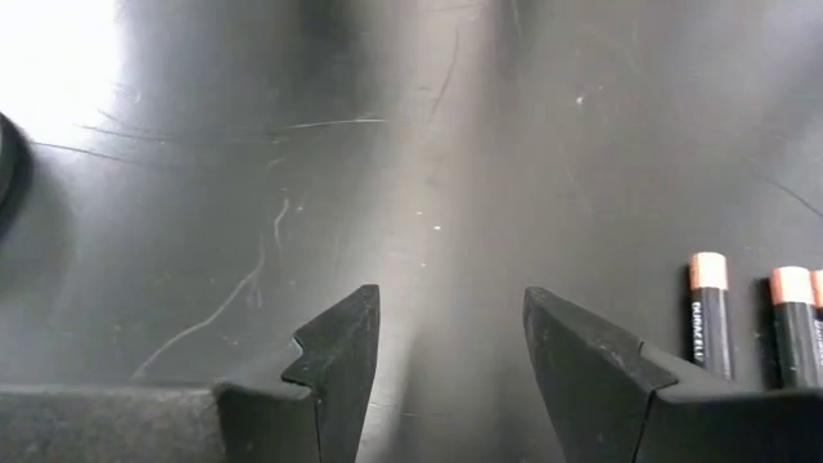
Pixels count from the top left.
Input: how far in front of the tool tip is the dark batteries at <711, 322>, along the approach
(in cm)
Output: 3 cm from the fingertips.
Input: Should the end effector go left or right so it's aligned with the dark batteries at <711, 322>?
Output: I'm going with right.
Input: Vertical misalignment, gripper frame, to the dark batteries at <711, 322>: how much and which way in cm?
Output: That's 2 cm down, gripper frame.
